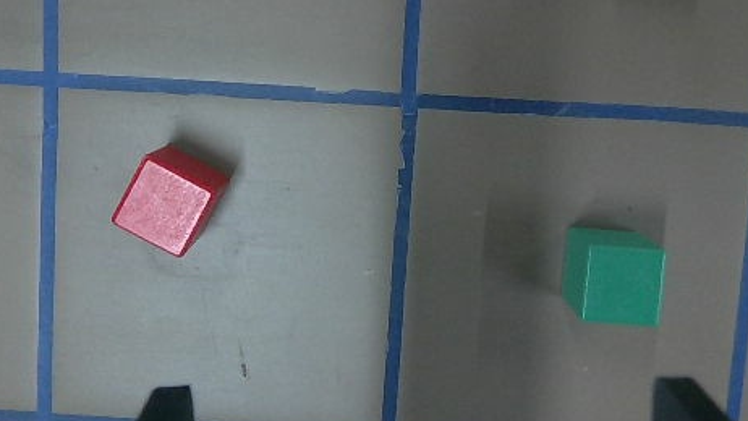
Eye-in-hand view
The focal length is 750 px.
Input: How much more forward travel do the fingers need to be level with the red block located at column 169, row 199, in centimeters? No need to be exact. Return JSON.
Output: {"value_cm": 29}
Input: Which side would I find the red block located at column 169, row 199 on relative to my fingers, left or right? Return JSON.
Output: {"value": "left"}
